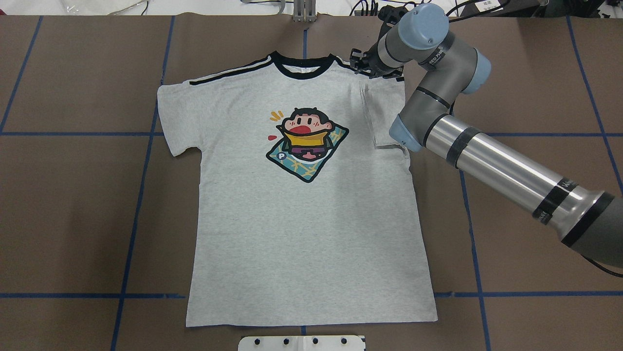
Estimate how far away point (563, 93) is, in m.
0.956
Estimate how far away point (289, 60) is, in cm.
98.0
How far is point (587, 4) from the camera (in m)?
1.133
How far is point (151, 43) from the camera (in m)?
0.993
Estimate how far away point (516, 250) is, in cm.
79.6
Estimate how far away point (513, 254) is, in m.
0.794
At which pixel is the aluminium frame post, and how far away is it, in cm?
(304, 10), 99.1 cm
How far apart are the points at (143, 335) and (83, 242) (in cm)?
25.9
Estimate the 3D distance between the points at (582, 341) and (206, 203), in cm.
89.4
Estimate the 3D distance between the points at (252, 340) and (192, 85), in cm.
66.6
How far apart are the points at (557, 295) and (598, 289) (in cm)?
10.0
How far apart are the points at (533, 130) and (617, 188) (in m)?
0.240
